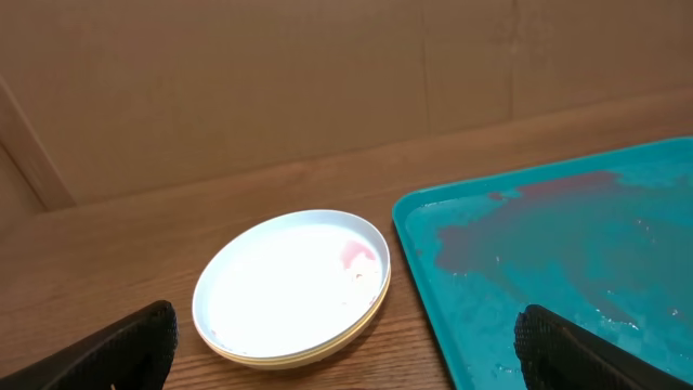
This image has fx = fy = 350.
What distance separates the spot at pixel column 644, row 189 from the camera? Tell me briefly.

Somewhere near 37.6 centimeters.

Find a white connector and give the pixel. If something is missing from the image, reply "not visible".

not visible

Give a pixel on the top plate, and its distance along the optical axis in centimetres. If something is missing from the image, reply "not visible".

column 292, row 284, 34.4 centimeters

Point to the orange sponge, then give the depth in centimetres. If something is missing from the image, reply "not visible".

not visible

